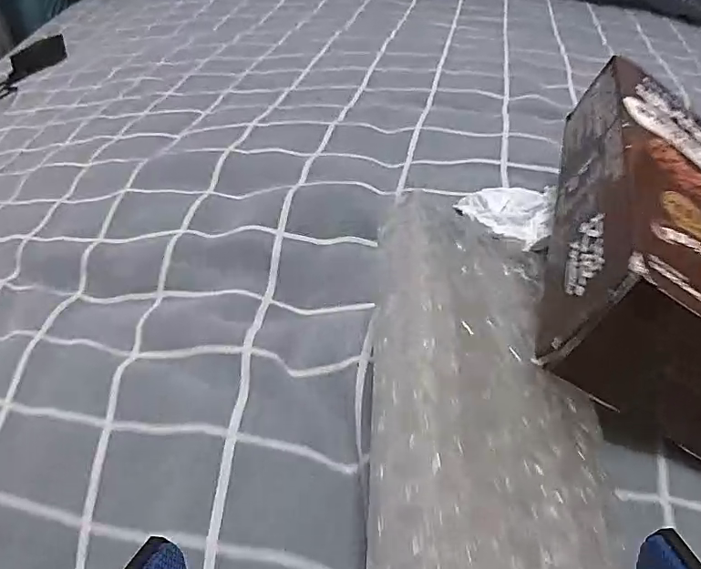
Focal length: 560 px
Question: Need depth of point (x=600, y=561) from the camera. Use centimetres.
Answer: 11.6

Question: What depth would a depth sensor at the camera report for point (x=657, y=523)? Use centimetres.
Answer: 13.8

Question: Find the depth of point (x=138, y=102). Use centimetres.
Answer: 40.4

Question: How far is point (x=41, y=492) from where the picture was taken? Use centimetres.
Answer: 16.2

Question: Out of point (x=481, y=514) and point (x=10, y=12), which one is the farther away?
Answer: point (x=10, y=12)

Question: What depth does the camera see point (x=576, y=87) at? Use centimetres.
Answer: 38.1

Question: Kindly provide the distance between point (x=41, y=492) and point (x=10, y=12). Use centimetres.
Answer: 86.8

